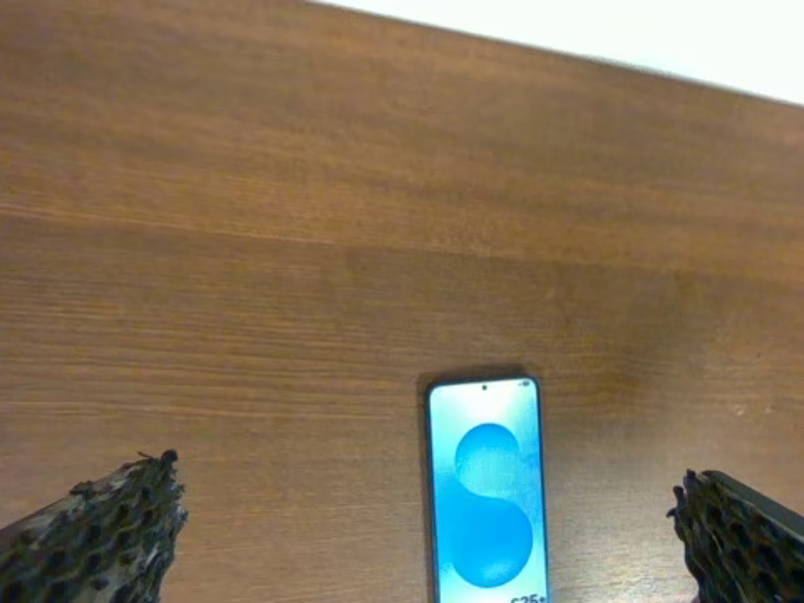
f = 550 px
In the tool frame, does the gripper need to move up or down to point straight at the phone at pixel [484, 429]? Down.
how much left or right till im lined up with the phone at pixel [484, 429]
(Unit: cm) Right: 2.8 centimeters.
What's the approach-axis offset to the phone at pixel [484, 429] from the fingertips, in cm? 20.2 centimeters.
